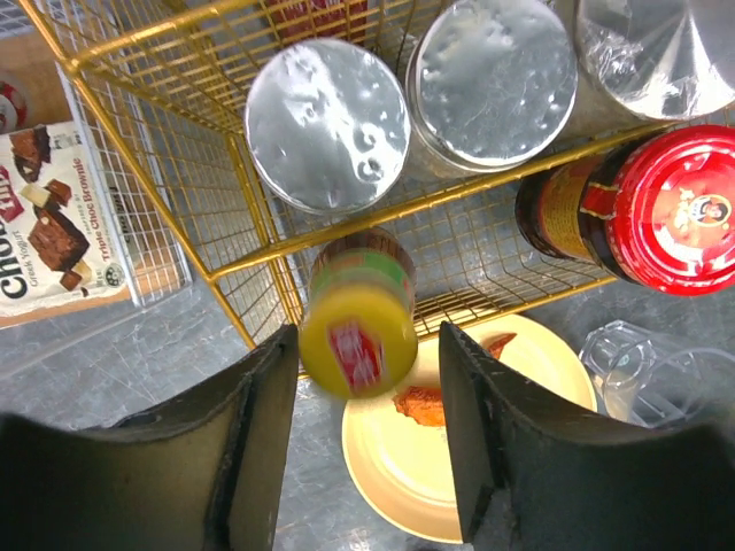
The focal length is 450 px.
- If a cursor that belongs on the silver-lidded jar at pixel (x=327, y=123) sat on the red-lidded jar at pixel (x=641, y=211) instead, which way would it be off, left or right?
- Right.
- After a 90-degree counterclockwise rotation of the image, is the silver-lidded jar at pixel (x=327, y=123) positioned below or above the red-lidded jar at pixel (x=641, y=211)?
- Below.
